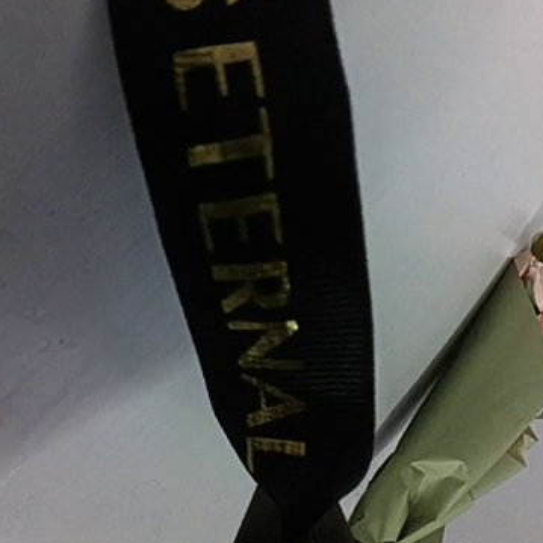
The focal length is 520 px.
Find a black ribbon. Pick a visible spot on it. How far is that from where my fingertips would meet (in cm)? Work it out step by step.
Where the fingertips would meet: at (300, 488), depth ≈ 9.4 cm
Black ribbon: at (226, 44), depth ≈ 5.9 cm
Ahead = object depth - fingertip depth = 5.9 - 9.4 = -3.5 cm
Right of the fingertips ≈ -0.9 cm
Down from the fingertips ≈ -7.4 cm
Distance = √(ahead² + right² + down²) = √((-3.5)² + (-0.9)² + (-7.4)²) = 8.2 cm
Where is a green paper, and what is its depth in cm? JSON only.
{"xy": [468, 440], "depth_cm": 32.3}
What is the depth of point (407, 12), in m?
0.098
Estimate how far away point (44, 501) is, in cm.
9.2
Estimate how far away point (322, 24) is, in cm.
6.3
